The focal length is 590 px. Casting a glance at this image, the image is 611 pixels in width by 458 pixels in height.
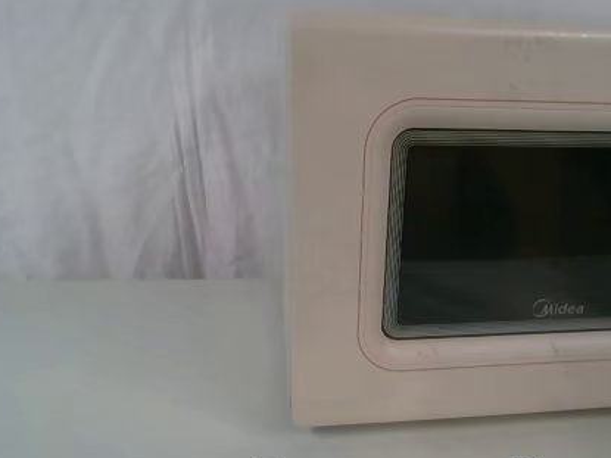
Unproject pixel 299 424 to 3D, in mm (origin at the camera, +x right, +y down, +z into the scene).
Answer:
(-3, 123, 359)

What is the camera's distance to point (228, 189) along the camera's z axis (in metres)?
0.69

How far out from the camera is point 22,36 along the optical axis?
644mm

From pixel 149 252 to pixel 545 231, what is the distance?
1.614 ft

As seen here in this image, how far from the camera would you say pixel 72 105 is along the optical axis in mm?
661

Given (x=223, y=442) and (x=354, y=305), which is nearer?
(x=354, y=305)

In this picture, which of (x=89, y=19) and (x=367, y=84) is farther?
(x=89, y=19)

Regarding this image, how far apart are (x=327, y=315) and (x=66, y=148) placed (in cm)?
45.5

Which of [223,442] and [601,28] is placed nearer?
[601,28]

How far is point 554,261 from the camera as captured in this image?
1.124 feet

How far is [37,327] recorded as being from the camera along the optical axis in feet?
1.79

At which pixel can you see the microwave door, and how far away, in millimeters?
[570, 233], 338 millimeters

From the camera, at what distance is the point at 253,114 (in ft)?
2.18

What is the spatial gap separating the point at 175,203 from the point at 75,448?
0.35m

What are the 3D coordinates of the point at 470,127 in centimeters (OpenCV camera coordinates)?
(8.7, -5.3, 30.6)

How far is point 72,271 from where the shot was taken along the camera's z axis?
0.71 meters

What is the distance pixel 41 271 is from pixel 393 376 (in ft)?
1.66

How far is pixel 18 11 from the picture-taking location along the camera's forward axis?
0.64 metres
